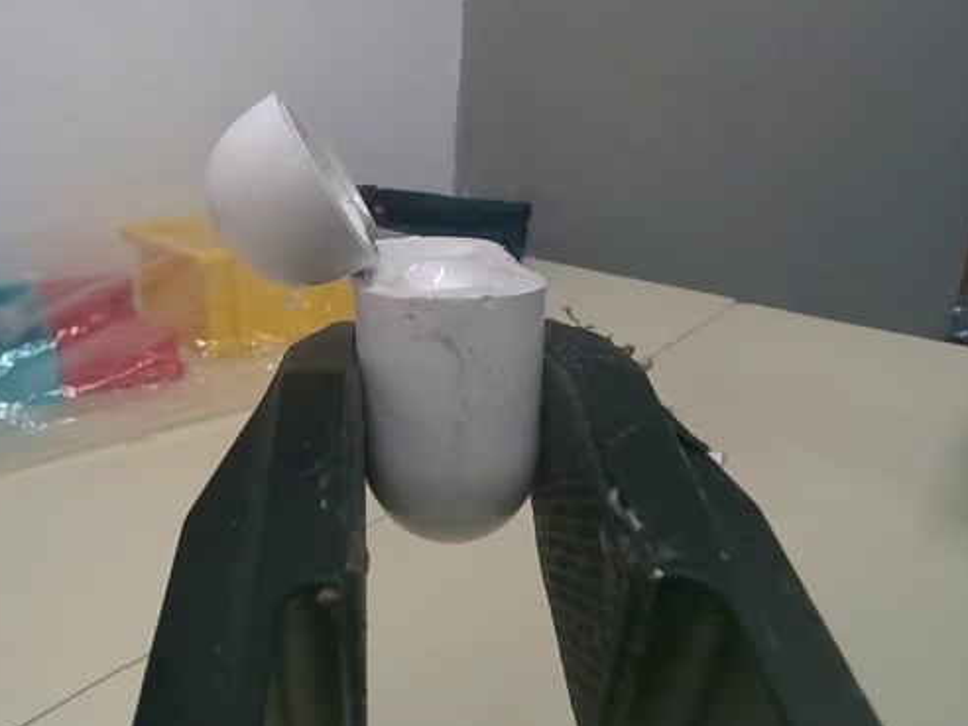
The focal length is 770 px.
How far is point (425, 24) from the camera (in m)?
0.896
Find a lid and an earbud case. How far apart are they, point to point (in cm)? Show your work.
Lid: pixel (284, 193), depth ≈ 7.8 cm
Earbud case: pixel (453, 378), depth ≈ 7.5 cm
Offset across the image ≈ 2.5 cm
Depth offset = 7.8 − 7.5 = 0.3 cm
Total distance = √(offset across the image² + depth offset²) = √(2.5² + 0.3²) = 2.5 cm
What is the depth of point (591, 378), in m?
0.077
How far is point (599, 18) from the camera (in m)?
0.829
